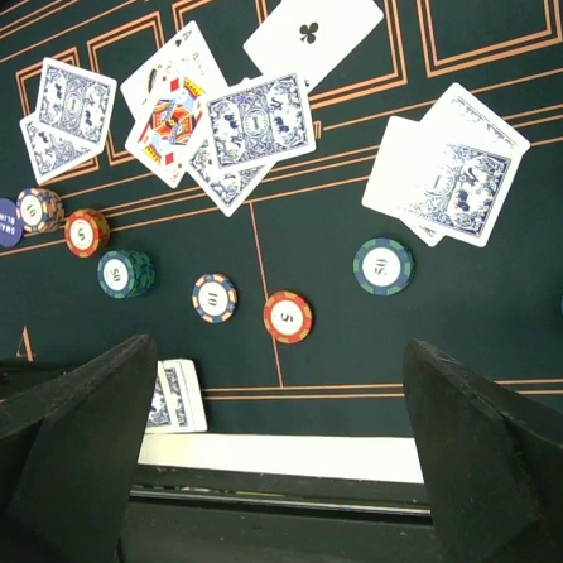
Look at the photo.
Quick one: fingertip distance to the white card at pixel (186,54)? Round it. 32 cm, roughly.
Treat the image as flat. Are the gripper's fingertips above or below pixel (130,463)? The gripper's fingertips appear above pixel (130,463) in the image.
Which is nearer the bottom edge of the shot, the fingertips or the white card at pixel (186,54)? The fingertips are closer to the bottom edge than the white card at pixel (186,54).
